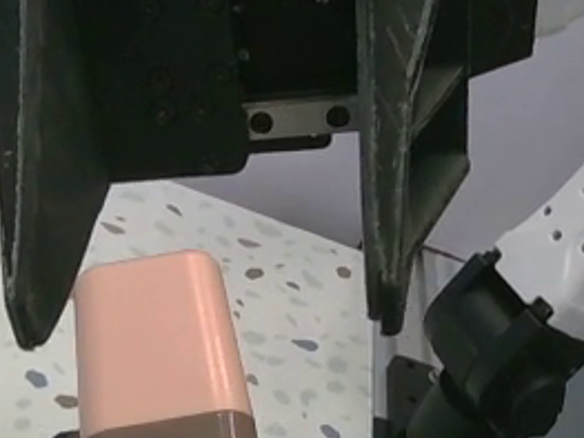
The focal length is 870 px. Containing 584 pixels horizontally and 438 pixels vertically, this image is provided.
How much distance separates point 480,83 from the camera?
76.7 cm

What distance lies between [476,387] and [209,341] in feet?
1.262

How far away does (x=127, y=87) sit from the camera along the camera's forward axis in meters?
0.217

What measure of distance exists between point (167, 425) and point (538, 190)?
725mm

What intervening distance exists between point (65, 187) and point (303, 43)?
0.230ft

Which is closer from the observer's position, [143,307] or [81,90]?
[143,307]

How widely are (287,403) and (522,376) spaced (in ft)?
0.551

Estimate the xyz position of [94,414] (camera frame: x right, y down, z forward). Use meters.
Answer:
(-0.030, 0.029, 0.127)

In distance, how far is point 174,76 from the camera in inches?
8.53

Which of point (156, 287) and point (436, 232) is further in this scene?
point (436, 232)

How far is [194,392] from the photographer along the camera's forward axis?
0.422ft

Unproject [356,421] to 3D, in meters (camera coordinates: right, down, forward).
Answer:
(0.044, 0.140, 0.596)

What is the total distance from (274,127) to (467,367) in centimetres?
31.3

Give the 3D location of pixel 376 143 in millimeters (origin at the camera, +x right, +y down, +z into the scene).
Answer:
(15, -13, 162)

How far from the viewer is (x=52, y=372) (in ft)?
1.723

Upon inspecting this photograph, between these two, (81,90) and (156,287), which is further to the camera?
(81,90)

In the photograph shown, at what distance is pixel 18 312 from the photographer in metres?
0.159

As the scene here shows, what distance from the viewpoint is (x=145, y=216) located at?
71.6cm

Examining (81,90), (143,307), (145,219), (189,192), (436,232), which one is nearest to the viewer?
(143,307)

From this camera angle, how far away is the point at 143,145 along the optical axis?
0.737 feet

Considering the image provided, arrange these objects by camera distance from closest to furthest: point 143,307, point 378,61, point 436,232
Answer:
point 143,307, point 378,61, point 436,232

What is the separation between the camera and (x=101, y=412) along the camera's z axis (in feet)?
0.417

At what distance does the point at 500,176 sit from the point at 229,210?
247 mm
